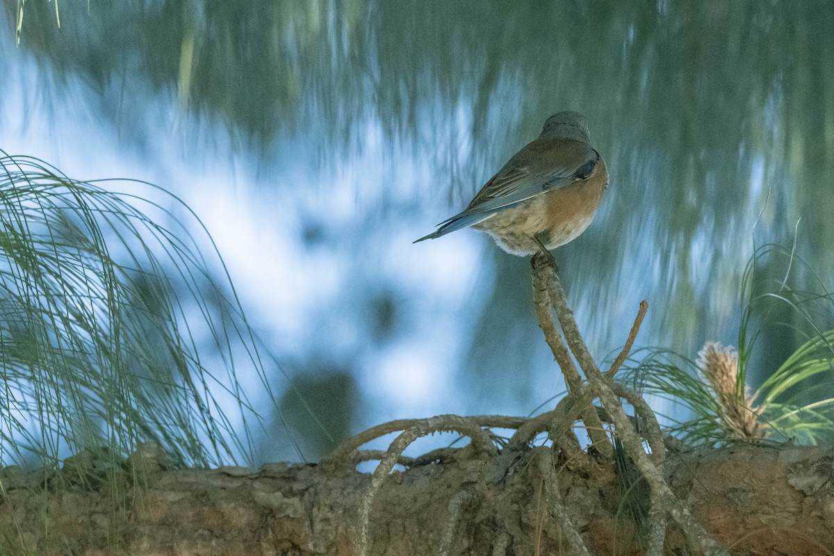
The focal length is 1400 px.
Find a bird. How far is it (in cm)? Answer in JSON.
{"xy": [538, 192], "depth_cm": 103.0}
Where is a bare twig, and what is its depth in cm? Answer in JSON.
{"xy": [558, 346], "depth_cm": 88.4}
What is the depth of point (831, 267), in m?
0.979
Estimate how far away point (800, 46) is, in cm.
93.0
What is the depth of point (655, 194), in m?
1.021
